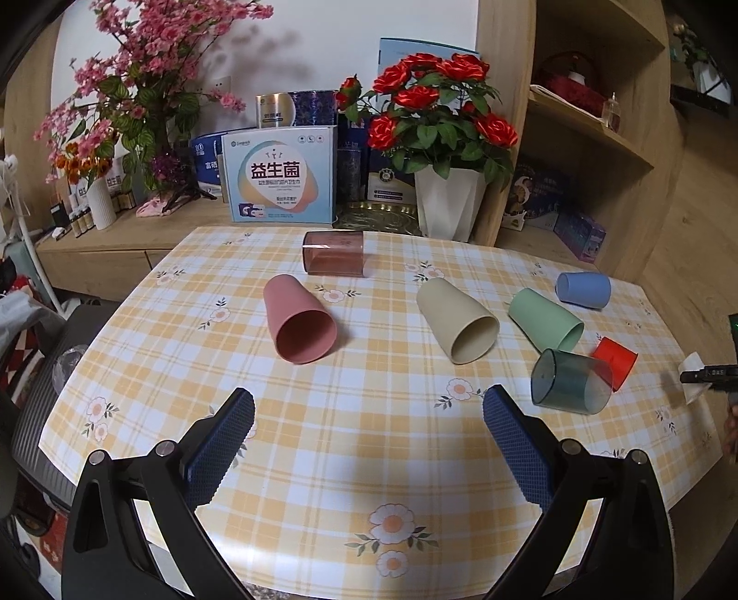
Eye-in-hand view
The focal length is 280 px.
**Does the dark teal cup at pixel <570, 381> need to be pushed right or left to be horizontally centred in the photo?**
left

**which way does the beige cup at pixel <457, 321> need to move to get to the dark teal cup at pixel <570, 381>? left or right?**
right

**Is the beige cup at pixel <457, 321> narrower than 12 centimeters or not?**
yes

